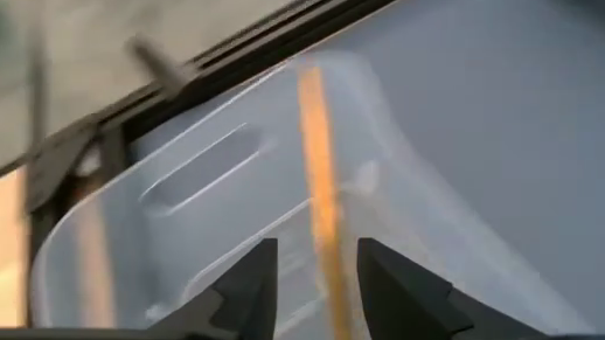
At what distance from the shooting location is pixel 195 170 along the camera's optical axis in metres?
0.237

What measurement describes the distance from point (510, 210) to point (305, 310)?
0.346 feet

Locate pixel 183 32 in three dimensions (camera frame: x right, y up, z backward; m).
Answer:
(-0.575, 0.664, -1.821)

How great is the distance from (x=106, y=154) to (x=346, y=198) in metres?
0.160

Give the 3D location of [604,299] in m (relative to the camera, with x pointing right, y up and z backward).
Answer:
(0.118, -0.051, -0.152)

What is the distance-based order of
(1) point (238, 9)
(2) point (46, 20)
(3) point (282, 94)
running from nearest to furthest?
(3) point (282, 94) → (1) point (238, 9) → (2) point (46, 20)

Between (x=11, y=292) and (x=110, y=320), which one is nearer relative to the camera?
(x=110, y=320)

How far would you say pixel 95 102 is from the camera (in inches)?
67.62

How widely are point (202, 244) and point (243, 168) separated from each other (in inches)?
2.02

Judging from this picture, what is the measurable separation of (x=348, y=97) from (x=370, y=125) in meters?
0.027

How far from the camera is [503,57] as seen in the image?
22.4cm

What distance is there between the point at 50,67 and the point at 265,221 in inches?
90.94

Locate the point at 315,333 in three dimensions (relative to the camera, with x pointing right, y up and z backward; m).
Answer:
(0.006, -0.074, -0.167)

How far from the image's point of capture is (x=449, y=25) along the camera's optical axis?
24.8cm

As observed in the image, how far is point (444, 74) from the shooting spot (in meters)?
0.228

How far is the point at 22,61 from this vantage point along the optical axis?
2.096 metres

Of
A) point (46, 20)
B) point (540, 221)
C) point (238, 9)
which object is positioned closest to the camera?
point (540, 221)

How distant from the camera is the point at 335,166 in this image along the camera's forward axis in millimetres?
213

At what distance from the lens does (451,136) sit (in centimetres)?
20.6

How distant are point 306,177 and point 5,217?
0.715ft

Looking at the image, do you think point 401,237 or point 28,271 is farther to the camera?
point 28,271

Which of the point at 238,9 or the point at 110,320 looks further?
the point at 238,9

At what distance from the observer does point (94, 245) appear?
0.688 ft
